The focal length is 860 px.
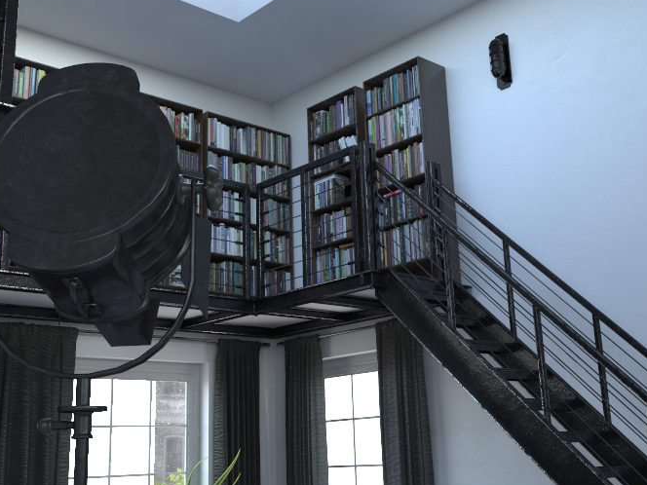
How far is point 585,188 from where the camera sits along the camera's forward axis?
5.19 m

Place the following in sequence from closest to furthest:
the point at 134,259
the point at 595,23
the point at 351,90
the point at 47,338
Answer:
the point at 134,259, the point at 595,23, the point at 47,338, the point at 351,90

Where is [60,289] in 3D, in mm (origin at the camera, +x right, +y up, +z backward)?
(-403, -72, -1340)

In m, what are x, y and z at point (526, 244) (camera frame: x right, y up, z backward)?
(1.29, -0.02, -5.45)

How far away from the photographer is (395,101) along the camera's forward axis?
20.2ft

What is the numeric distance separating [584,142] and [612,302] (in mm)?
1001

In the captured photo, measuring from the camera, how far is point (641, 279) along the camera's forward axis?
4837 millimetres

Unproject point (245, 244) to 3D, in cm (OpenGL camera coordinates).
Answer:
(-54, -2, -602)

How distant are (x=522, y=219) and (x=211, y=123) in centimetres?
269

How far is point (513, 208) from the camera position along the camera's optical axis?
18.3 feet

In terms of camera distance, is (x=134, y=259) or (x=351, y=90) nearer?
(x=134, y=259)

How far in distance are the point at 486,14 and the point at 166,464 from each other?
4.01m

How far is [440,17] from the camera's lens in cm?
624

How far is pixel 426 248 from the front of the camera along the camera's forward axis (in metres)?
5.73

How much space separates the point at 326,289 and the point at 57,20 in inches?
109

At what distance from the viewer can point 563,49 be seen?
5.44 metres

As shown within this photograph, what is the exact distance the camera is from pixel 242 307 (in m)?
5.89

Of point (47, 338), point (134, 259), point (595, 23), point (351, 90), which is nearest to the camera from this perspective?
point (134, 259)

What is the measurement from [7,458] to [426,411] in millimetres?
2693

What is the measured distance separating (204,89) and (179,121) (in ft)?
2.22

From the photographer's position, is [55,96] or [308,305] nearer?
[55,96]

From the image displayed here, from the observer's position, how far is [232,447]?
6554 mm
